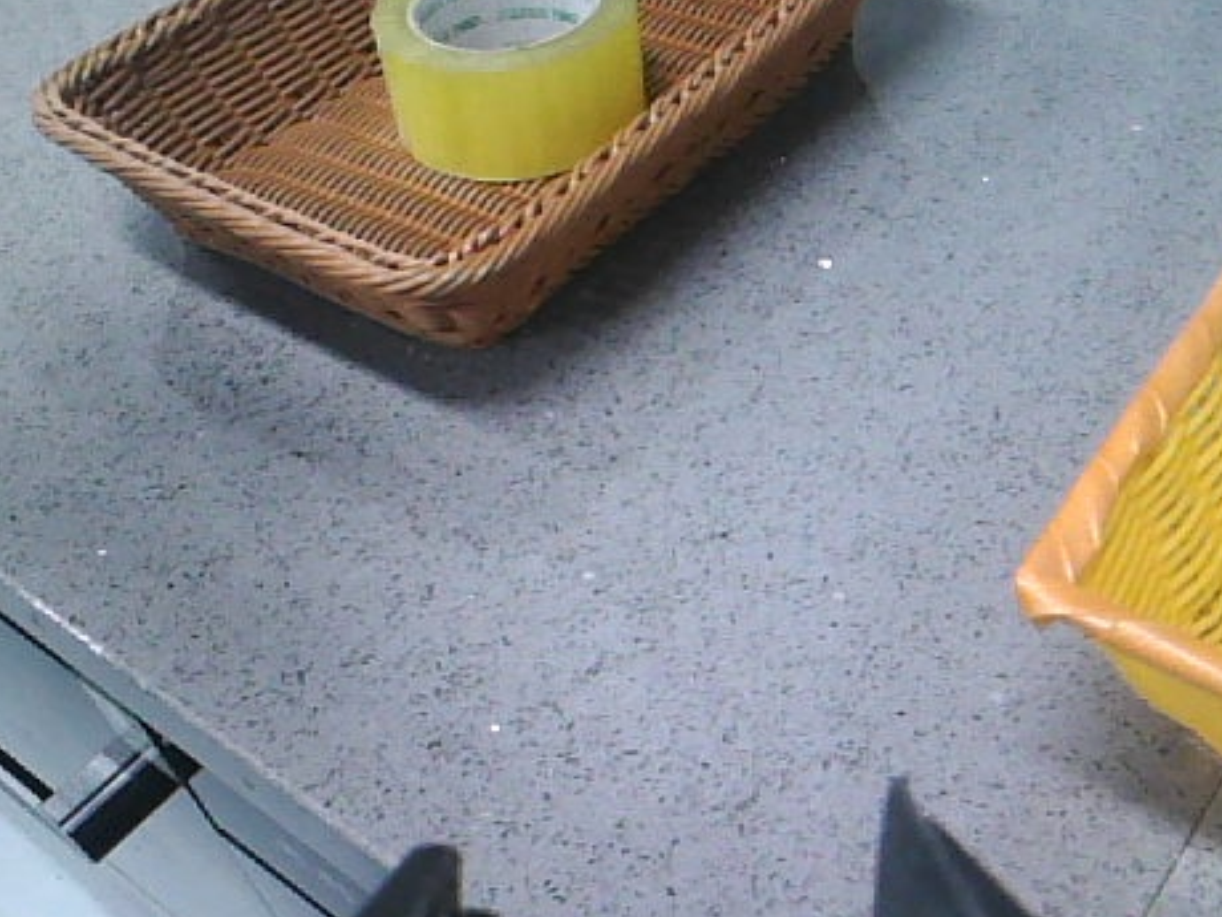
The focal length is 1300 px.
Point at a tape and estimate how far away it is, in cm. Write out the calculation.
Position in the image: (508, 59)
Endpoints: (386, 73), (641, 73)
Span in the image = 641 - 386 = 255 px
Physical span ≈ 10.3 cm
Distance = focal length · physical span / span in the image = 1300 · 10.3 / 255 = 52.5 cm
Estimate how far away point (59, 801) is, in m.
0.66
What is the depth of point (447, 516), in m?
0.44
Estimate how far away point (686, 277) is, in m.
0.52
